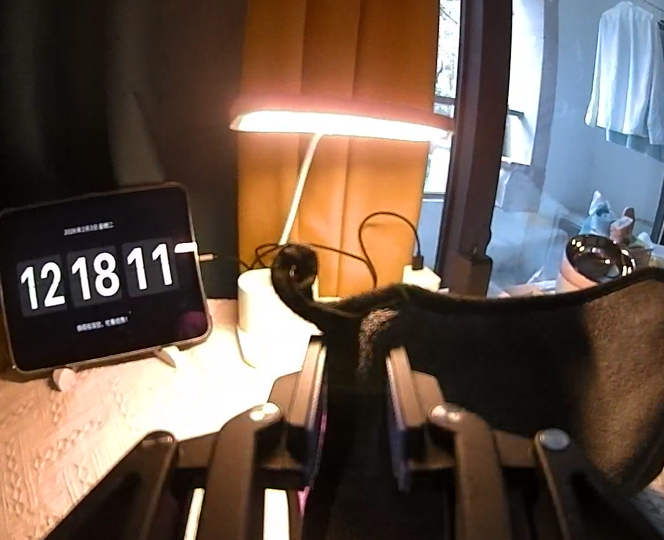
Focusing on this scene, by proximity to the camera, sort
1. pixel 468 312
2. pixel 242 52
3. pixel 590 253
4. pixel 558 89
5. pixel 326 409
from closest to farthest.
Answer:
pixel 326 409 → pixel 468 312 → pixel 242 52 → pixel 590 253 → pixel 558 89

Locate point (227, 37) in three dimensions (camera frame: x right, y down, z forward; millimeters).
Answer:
(-122, -261, 323)

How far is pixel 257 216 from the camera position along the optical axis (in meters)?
0.417

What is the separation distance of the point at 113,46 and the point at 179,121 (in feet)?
0.401

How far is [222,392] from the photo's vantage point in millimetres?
320

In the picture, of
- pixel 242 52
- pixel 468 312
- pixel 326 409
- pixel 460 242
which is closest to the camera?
pixel 326 409

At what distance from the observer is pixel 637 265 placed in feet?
1.342

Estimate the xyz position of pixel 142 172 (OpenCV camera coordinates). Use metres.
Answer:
(-0.217, -0.108, 0.348)

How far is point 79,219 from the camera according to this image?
0.312m

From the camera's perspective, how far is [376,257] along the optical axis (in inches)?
17.80

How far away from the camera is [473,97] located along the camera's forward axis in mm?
490

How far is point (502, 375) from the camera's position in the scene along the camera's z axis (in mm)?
129

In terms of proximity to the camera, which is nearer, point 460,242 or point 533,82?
point 460,242

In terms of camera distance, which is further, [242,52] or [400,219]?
[400,219]

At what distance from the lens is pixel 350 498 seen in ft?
0.315

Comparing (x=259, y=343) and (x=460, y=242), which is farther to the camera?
(x=460, y=242)

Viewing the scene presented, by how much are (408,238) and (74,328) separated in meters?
0.412

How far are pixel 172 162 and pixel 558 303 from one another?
0.394 m

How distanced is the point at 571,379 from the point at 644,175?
236.3 centimetres

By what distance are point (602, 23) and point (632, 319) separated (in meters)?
2.144

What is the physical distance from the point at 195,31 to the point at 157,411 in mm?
396

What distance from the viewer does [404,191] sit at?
16.02 inches

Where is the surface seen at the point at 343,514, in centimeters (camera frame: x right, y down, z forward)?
(0.3, 7.9, 9.4)
